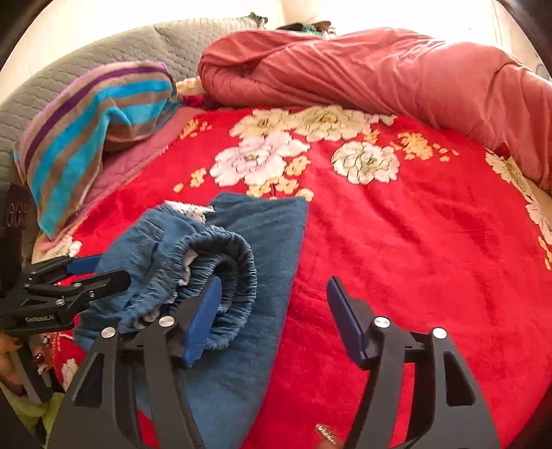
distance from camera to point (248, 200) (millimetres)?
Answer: 234
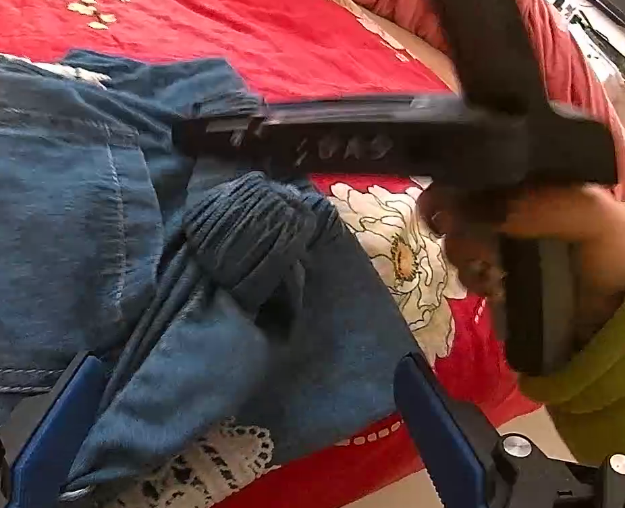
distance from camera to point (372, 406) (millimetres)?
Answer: 160
